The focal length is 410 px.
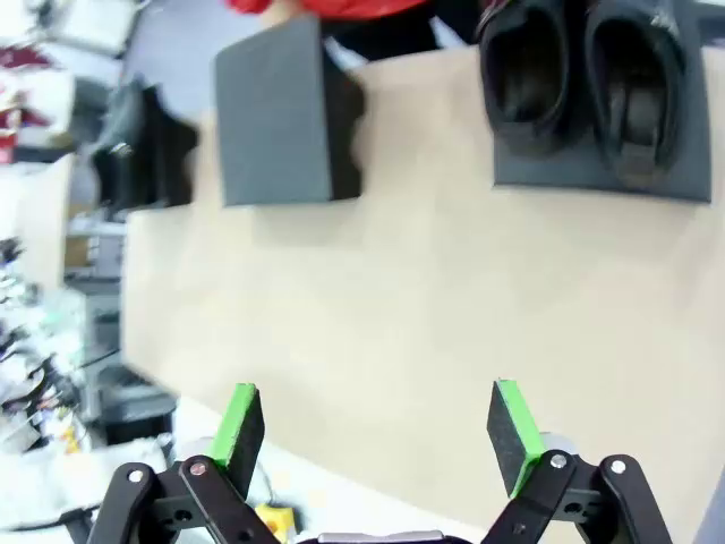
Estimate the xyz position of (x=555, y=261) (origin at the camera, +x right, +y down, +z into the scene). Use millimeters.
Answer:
(196, -19, 388)

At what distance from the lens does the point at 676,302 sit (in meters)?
0.314

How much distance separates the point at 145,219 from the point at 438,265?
28.31 inches

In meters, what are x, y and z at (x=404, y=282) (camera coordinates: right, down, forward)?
(0.049, 0.003, 0.486)

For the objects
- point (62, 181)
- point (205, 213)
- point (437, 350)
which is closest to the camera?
point (437, 350)

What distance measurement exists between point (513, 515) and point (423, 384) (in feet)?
1.299

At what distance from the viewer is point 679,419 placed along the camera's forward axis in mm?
303

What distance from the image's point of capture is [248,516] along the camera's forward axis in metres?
0.076

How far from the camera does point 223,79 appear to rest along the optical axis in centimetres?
52.8

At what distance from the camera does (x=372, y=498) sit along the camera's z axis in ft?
2.169

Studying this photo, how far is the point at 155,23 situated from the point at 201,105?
66.03 inches

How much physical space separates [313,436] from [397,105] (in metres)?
0.470

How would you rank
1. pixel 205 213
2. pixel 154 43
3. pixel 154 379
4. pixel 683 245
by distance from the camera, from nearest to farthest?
pixel 683 245, pixel 205 213, pixel 154 379, pixel 154 43

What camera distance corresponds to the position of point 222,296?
68.0 cm

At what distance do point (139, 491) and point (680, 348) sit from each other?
0.428m

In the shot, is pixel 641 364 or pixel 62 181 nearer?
pixel 641 364

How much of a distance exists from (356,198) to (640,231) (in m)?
0.344

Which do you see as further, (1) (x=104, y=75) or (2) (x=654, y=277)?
(1) (x=104, y=75)

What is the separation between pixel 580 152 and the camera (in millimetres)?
312

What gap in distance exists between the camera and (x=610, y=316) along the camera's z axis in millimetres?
354

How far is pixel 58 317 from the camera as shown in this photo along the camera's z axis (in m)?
1.683

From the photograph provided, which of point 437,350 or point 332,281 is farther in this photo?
point 332,281

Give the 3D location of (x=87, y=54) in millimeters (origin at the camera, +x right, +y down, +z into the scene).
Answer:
(-2825, -2310, 3067)
